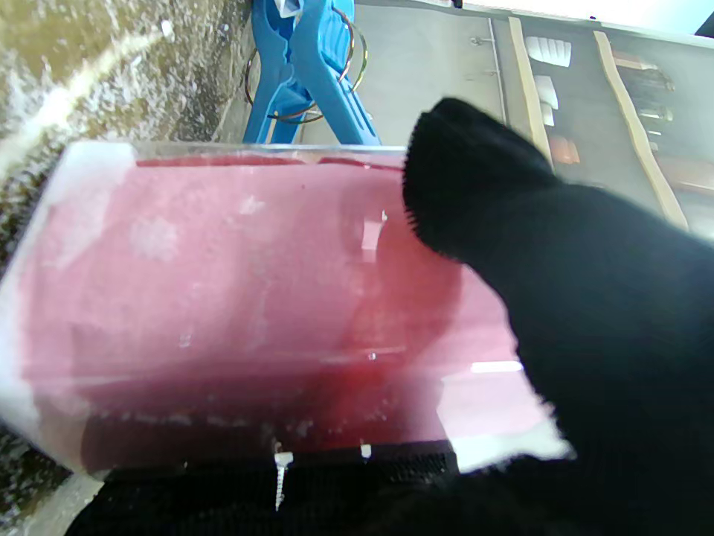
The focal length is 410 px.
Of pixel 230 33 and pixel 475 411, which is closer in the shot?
pixel 475 411

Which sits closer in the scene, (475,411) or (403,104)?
(475,411)

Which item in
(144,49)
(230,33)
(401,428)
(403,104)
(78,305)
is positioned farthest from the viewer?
(403,104)

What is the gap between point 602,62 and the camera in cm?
89.3

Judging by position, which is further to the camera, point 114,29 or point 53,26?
point 114,29

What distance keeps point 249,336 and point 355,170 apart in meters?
0.040

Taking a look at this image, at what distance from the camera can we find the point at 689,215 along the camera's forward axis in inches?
27.23

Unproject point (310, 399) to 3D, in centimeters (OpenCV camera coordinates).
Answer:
(-0.8, 2.2, 6.8)

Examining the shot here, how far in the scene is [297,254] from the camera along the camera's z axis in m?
0.070

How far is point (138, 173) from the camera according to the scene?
0.074m

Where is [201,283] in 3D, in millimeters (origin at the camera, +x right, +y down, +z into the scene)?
(-26, 2, 65)

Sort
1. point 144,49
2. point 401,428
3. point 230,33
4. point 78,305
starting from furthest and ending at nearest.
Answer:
point 230,33 > point 144,49 > point 401,428 > point 78,305

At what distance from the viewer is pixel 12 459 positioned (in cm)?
8.2

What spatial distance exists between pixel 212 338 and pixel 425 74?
869 mm

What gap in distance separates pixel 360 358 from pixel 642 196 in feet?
2.643

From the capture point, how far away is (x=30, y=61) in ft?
0.236

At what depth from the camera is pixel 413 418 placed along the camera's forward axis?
3.08 inches

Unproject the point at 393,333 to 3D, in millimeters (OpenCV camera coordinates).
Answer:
(6, 11, 66)

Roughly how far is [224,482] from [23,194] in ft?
0.228

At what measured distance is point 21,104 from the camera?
2.82 inches

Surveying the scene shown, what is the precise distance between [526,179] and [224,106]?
170 mm

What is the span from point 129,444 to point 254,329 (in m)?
0.036

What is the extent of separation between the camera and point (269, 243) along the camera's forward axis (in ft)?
0.231
